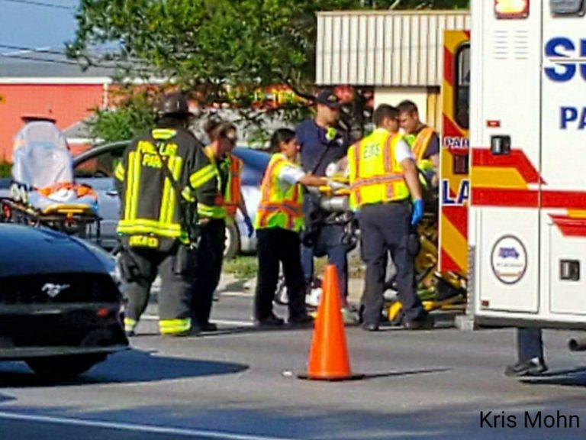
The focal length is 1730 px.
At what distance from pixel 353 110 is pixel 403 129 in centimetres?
1515

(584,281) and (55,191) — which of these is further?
(55,191)

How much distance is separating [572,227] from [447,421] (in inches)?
58.7

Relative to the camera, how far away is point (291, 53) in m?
31.1

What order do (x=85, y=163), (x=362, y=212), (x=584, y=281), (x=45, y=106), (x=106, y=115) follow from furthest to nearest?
(x=45, y=106), (x=106, y=115), (x=85, y=163), (x=362, y=212), (x=584, y=281)

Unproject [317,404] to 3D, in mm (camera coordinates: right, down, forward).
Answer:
(150, 1149, 10812)

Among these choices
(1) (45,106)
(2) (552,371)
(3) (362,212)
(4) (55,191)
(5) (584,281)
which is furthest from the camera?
(1) (45,106)

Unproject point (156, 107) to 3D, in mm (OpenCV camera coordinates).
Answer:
(-1163, -961, 14805)

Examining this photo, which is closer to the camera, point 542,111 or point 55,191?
point 542,111

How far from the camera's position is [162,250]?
46.5 feet

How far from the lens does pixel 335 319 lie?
38.5 ft

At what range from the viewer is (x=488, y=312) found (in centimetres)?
1099

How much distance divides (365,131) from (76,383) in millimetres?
19634

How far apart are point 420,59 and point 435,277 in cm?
989

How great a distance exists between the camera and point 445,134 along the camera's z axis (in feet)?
49.7

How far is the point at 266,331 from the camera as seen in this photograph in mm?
15281

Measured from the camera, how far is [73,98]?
72500 millimetres

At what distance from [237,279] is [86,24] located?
1377 centimetres

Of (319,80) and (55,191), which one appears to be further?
(319,80)

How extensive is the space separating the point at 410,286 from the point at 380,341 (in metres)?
0.79

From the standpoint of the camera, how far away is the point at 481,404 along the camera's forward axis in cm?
1082

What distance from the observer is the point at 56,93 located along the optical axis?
238ft

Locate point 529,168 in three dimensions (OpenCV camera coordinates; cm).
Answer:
(148, -32, 1080)
